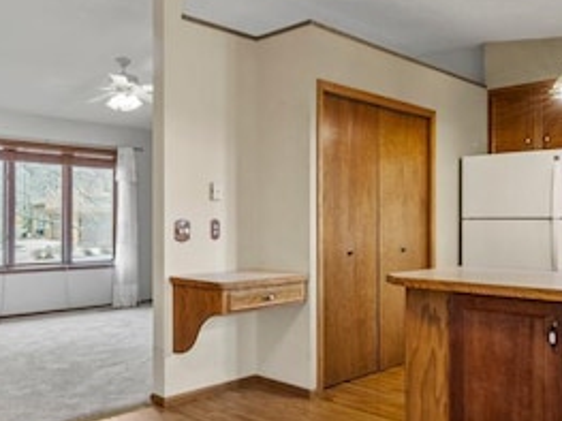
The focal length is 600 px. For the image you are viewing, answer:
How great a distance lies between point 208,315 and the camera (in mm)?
3398

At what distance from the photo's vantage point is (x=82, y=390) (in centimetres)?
393

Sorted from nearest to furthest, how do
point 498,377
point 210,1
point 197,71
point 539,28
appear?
point 498,377, point 197,71, point 210,1, point 539,28

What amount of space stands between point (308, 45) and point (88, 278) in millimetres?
4977

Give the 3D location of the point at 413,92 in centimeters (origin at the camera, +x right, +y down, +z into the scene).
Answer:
(101, -92, 487)

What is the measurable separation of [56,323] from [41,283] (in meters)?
0.89

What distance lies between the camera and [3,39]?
4.70 m

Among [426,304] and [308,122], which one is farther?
[308,122]

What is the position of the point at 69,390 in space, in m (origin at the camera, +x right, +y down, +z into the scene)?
(-1.46, 1.23, 3.92)

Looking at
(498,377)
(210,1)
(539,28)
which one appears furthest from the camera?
(539,28)

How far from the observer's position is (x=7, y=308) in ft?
22.1

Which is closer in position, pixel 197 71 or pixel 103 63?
pixel 197 71

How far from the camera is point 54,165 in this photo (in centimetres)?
740

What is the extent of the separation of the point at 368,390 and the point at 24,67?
413 centimetres

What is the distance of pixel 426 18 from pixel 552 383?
3299mm

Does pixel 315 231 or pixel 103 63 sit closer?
pixel 315 231

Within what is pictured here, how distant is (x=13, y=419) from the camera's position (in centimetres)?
329

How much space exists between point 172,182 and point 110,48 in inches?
85.9

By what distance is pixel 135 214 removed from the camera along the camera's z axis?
26.4ft

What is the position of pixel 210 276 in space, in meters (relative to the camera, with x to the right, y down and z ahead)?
(-0.45, 0.41, 3.61)

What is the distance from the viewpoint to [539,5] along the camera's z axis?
14.9 ft

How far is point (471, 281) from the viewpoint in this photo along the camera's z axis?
258 cm

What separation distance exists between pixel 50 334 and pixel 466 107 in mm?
4549
